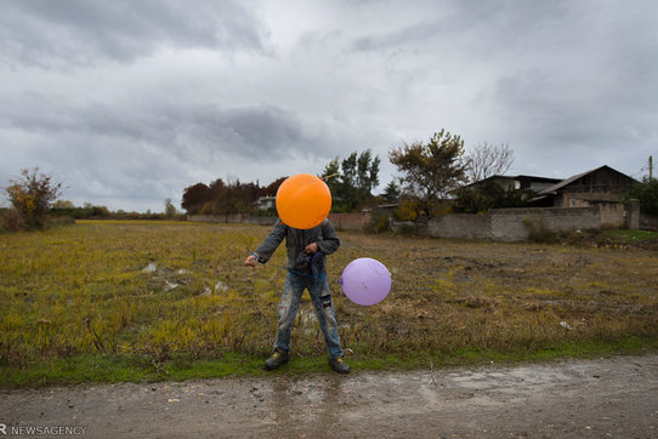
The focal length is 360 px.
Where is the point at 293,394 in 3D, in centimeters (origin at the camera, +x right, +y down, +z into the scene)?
(-35, 170, 356)

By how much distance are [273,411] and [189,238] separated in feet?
72.5

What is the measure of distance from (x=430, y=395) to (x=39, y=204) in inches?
1310

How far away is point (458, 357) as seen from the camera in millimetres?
4540

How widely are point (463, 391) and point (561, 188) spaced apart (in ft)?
121

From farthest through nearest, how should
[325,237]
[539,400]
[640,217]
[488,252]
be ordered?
[640,217] → [488,252] → [325,237] → [539,400]

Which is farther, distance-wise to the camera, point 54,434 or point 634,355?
point 634,355

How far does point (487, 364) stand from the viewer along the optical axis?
438 centimetres

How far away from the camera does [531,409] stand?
10.9 ft

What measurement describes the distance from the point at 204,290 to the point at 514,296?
23.3 ft

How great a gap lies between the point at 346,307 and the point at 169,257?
9.43 meters

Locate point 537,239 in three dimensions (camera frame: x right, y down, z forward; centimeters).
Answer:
(1223, 117, 2145)

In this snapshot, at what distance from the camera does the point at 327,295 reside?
14.0 ft

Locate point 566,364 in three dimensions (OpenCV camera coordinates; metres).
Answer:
(2.85, 1.74, 4.44)

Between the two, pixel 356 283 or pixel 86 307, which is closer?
pixel 356 283

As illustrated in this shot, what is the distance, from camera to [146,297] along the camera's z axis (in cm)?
755

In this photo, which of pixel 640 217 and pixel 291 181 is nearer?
pixel 291 181

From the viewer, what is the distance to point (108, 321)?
18.4 feet

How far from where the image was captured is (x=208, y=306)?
22.9ft

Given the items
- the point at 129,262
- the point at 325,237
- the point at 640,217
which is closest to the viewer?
the point at 325,237

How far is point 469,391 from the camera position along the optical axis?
3679 mm

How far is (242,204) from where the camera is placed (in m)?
63.9

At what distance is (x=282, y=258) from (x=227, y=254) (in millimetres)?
2564
